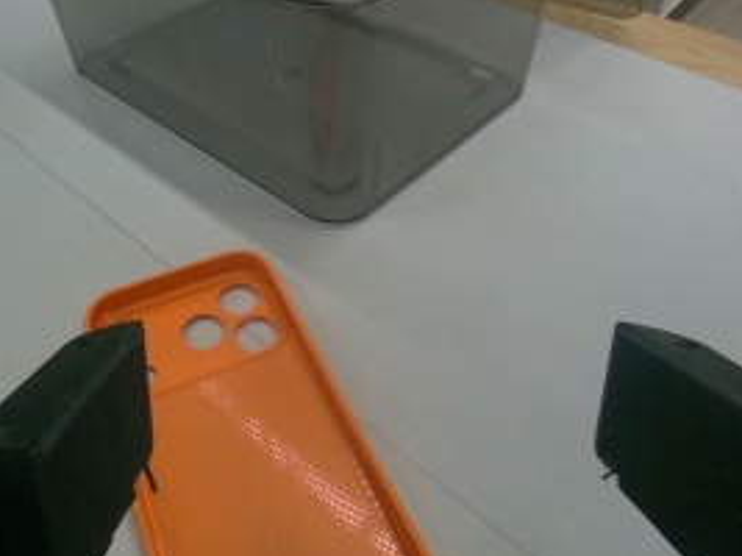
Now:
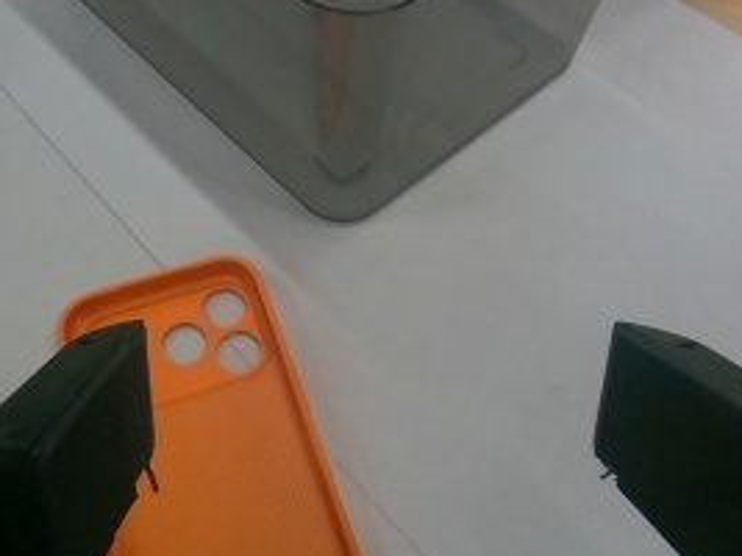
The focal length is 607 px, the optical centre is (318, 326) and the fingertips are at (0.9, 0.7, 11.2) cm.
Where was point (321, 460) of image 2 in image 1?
[348, 418]
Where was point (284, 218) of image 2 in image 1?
[283, 224]
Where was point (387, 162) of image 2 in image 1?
[374, 175]
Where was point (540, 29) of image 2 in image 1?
[490, 69]
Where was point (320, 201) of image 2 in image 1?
[317, 208]
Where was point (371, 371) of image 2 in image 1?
[382, 341]
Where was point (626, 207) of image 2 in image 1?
[594, 195]
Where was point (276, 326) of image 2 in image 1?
[292, 309]
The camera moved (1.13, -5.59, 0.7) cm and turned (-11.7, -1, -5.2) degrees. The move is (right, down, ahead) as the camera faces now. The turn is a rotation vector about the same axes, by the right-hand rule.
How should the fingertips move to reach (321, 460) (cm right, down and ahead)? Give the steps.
Same point in image 1: (348, 418)
Lens distortion: small
With the camera's turn undone = (348, 418) rotated by (11.7, 1, 5.2) degrees = (356, 296)
Shift in y = 296 - 460 = -164 px
Pixels from centre = 296 - 326 = -30 px
Depth = (focal length * move down - pixels from centre * move ahead) / shift = (607 * (-5.59) - (-30) * 0.7) / (-164) = (-3393.13 - (-21)) / (-164) = -3372.13 / (-164) = 20.6 cm
Right of the camera = (x - centre x) * depth / focal length = (321 - 318) * 20.6 / 607 = 0.1 cm
Down from the camera = (y - centre y) * depth / focal length = (460 - 326) * 20.6 / 607 = 4.5 cm
From the fingertips = (right, down, depth) - fingertips = (0.1, 4.5, 20.6) - (0.9, 0.7, 11.2) = (-0.8, 3.8, 9.4) cm
Between the fingers? no
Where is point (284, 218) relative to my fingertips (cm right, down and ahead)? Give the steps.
Same point in image 1: (283, 224)
Lens distortion: small
With the camera's turn undone = (283, 224) rotated by (11.7, 1, 5.2) degrees = (308, 88)
Shift in y = 88 - 218 = -130 px
Pixels from centre = 88 - 326 = -238 px
Depth = (focal length * move down - pixels from centre * move ahead) / shift = (607 * (-5.59) - (-238) * 0.7) / (-130) = (-3393.13 - (-166.6)) / (-130) = -3226.53 / (-130) = 24.8 cm
Right of the camera = (x - centre x) * depth / focal length = (284 - 318) * 24.8 / 607 = -1.4 cm
Down from the camera = (y - centre y) * depth / focal length = (218 - 326) * 24.8 / 607 = -4.4 cm
From the fingertips = (right, down, depth) - fingertips = (-1.4, -4.4, 24.8) - (0.9, 0.7, 11.2) = (-2.3, -5.1, 13.6) cm
Between the fingers? no
